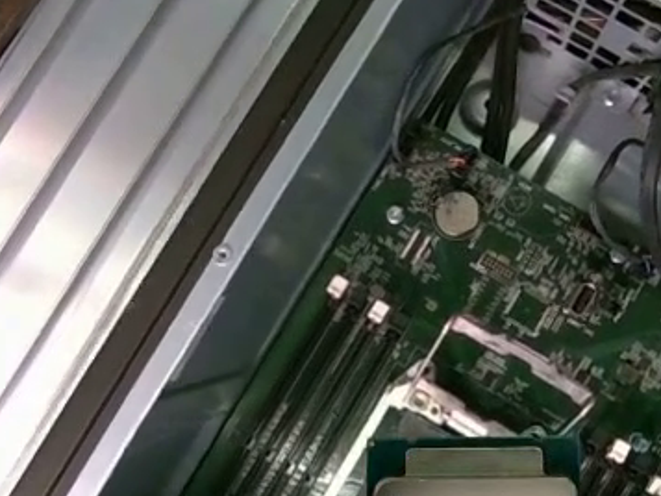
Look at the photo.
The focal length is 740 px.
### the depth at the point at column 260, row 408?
about 33.2 cm

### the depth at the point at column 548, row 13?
about 30.4 cm

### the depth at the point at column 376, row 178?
about 33.2 cm

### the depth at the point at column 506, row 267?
about 32.0 cm

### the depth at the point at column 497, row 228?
about 32.2 cm

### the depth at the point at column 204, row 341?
about 23.7 cm

